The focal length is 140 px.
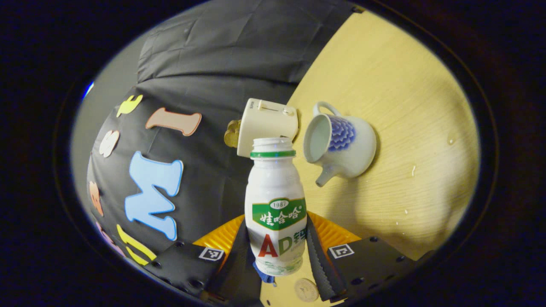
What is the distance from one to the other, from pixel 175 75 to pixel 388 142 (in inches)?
38.83

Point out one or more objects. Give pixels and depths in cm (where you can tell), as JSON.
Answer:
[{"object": "toaster", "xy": [266, 128], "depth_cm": 36.3}, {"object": "table", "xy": [383, 85]}]

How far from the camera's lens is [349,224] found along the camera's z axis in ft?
0.496

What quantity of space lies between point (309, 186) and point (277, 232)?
215 mm

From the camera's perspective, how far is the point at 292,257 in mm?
108

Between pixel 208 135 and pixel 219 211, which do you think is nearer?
pixel 219 211

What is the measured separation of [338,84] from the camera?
238mm

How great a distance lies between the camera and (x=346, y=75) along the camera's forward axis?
0.206 metres

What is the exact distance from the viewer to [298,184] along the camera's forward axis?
11.3 centimetres

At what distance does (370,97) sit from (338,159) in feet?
0.420

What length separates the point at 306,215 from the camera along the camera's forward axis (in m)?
0.115

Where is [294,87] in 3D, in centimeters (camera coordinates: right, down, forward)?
(10.0, -37.1, 57.1)

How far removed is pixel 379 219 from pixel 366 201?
0.037 m

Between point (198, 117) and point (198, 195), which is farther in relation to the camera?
point (198, 117)

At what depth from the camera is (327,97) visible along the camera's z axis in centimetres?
27.5

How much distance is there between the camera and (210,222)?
0.422 meters

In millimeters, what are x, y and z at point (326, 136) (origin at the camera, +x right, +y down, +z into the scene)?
(62, -25, 147)

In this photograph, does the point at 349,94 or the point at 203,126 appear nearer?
the point at 349,94
